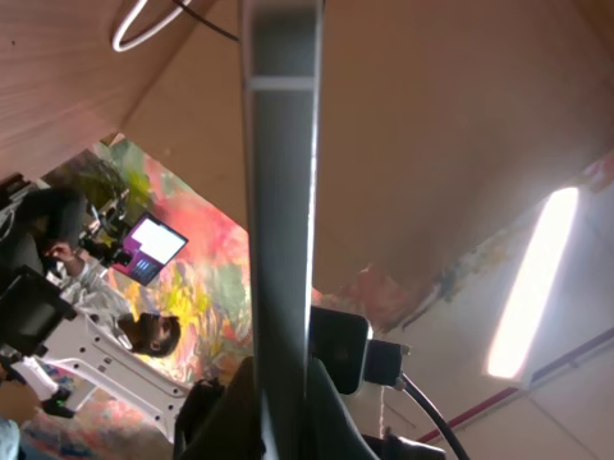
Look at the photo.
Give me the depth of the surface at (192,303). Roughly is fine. Roughly 287 centimetres from the viewpoint.
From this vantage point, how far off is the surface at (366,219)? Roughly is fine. Depth: 97 centimetres.
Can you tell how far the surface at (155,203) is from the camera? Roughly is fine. Roughly 249 centimetres from the viewpoint.
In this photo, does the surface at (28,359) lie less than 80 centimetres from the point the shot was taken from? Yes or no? yes
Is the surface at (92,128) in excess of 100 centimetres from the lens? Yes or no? no
